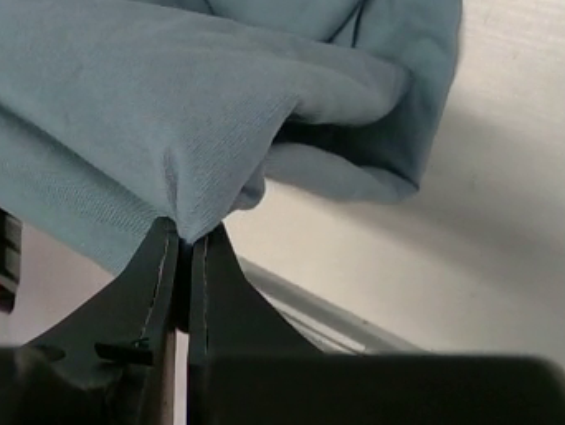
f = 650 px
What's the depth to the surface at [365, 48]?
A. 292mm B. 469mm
A

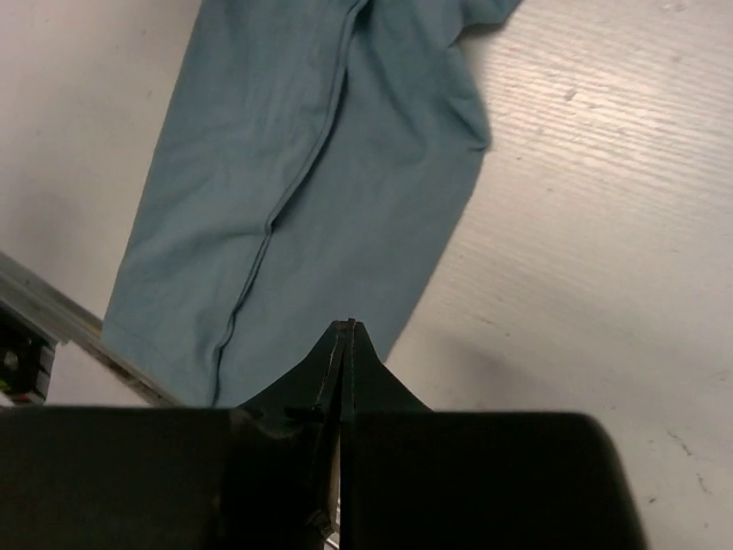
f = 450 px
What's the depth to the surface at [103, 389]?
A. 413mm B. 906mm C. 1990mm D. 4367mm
A

